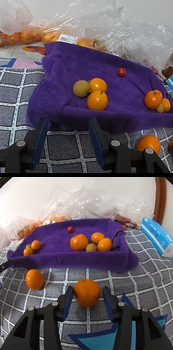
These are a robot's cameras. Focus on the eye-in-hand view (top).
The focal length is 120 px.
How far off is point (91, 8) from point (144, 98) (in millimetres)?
295

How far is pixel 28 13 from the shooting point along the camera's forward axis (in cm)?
23.8

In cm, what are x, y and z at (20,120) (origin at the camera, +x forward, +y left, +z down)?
(12.4, 7.9, 4.2)

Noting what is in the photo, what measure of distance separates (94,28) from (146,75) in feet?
0.77

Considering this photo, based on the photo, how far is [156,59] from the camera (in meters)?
0.37

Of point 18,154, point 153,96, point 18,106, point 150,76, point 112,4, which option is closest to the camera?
point 18,154

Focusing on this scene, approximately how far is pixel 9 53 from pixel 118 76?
0.28 meters

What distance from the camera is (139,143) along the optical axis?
14.9 cm

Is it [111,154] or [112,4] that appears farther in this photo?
[112,4]

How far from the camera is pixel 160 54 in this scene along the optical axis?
35.2 centimetres

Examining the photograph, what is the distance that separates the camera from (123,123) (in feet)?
0.52

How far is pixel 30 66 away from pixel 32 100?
0.434ft

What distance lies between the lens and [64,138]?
134 millimetres

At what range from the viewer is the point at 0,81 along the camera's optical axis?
0.16m

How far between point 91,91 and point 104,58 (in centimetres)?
15.4

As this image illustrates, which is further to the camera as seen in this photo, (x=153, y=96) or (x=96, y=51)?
(x=96, y=51)

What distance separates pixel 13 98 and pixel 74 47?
192 mm

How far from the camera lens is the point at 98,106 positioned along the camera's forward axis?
0.17m

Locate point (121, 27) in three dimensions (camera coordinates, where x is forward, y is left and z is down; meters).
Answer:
(0.347, -0.121, -0.194)

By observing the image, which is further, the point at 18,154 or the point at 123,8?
the point at 123,8

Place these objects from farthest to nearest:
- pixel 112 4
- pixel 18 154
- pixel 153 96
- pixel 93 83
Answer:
1. pixel 112 4
2. pixel 153 96
3. pixel 93 83
4. pixel 18 154

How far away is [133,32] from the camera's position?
337mm

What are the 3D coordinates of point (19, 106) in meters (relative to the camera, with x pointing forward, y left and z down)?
(0.139, 0.089, 0.027)
